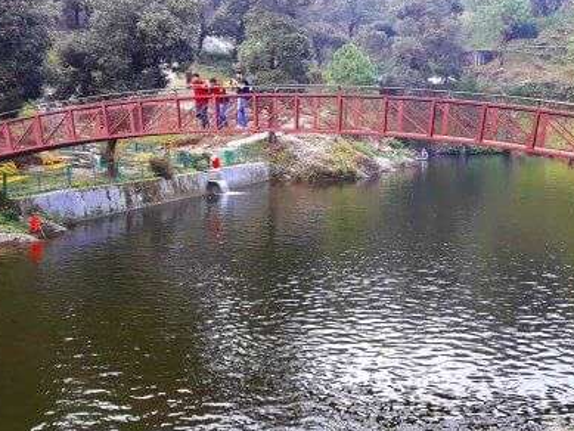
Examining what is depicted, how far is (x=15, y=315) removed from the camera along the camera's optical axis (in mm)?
27316

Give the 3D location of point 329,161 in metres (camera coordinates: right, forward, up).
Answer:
(3.57, 67.89, 4.49)

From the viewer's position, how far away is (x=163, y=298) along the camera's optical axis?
29.7 meters

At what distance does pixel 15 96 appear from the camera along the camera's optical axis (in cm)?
4739

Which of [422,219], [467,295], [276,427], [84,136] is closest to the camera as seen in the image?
[276,427]

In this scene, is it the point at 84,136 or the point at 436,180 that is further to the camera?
the point at 436,180

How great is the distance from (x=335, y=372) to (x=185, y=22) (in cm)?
3569

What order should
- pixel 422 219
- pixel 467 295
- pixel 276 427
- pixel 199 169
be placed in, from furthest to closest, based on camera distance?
pixel 199 169 > pixel 422 219 > pixel 467 295 > pixel 276 427

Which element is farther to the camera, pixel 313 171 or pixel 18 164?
pixel 313 171

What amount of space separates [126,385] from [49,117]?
69.5 feet

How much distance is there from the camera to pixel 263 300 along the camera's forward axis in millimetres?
29548

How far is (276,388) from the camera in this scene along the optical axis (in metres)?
21.5

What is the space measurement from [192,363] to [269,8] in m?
58.1

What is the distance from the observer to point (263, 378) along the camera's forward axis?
22159mm

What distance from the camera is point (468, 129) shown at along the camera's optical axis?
30172 mm

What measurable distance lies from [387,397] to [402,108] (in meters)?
13.1

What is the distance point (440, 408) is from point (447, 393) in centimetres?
90

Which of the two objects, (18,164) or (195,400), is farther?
(18,164)

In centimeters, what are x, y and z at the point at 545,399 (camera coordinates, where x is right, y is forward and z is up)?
(649, 2054, -461)

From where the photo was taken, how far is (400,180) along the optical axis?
6774 centimetres

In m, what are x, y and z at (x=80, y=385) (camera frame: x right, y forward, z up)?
(-5.35, 21.47, -4.41)

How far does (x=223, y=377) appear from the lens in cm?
2228

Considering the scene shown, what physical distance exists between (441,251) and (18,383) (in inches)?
850
